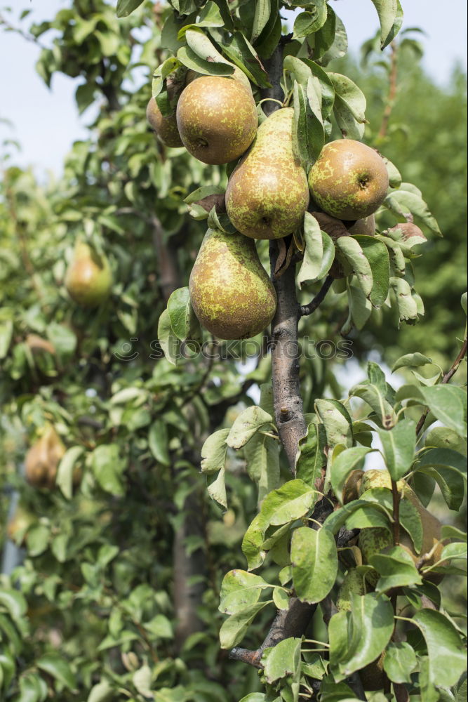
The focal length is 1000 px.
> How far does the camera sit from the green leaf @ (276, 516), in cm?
74.1 centimetres.
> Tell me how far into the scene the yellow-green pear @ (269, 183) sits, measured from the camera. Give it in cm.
78.7 centimetres.
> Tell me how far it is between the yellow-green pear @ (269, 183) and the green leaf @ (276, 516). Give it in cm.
25.7 centimetres.
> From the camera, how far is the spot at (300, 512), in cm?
73.4 centimetres.
